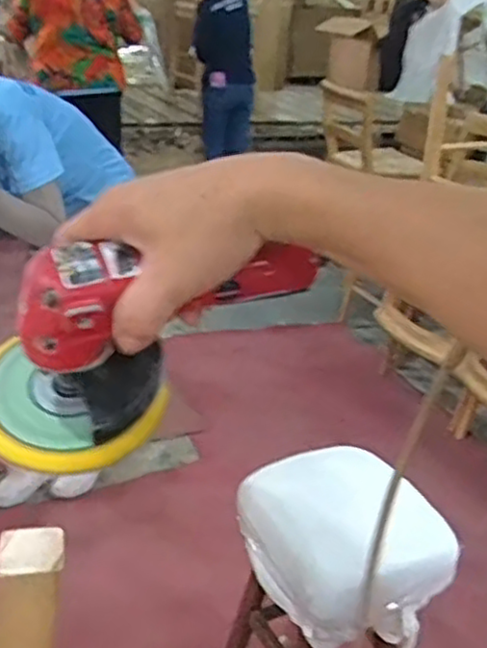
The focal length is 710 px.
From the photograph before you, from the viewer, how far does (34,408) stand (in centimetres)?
43.8

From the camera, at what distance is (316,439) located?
2.576 meters

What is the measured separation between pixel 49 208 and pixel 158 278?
1.190 meters

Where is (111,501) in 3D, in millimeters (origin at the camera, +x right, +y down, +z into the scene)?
(-374, 502, 1998)

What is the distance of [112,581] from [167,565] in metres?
0.145

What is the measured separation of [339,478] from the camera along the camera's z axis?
1282 millimetres

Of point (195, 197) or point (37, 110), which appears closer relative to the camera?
point (195, 197)

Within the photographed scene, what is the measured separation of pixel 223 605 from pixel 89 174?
3.411ft

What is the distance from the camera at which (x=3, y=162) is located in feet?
4.838

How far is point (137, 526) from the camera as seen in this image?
6.226 ft

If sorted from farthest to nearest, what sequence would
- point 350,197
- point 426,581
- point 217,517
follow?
point 217,517 → point 426,581 → point 350,197

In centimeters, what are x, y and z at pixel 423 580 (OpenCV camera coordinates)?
(30.7, 43.7, 119.0)

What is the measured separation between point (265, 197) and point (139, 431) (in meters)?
0.163

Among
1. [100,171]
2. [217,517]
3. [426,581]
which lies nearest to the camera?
[426,581]

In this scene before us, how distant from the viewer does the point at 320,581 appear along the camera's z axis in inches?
42.94

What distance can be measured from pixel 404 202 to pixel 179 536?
5.409 ft

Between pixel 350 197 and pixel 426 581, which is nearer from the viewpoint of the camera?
pixel 350 197

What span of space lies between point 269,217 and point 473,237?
102 mm

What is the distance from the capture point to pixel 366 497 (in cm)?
125.0

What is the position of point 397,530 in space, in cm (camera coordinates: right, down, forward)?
(26.7, 35.7, 121.2)

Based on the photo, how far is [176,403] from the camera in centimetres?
256.2

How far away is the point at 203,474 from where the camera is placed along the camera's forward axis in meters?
2.125

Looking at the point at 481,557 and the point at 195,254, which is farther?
the point at 481,557
